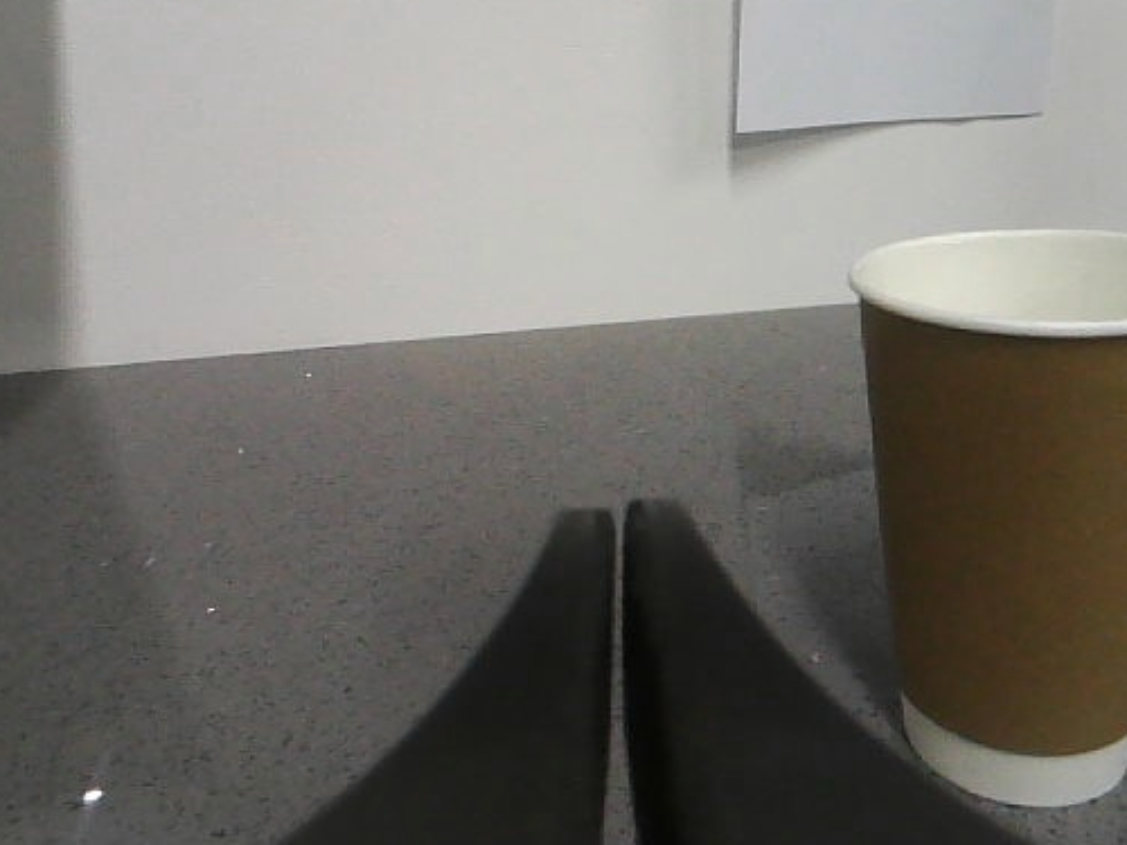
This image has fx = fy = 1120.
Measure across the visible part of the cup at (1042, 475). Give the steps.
Actual size ~ 15.0 cm
Opposite edges: (1042, 230), (1042, 807)
Size in the image = 807 - 230 = 577 px
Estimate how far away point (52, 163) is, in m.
0.618
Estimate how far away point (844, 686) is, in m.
0.322
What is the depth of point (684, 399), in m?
0.549
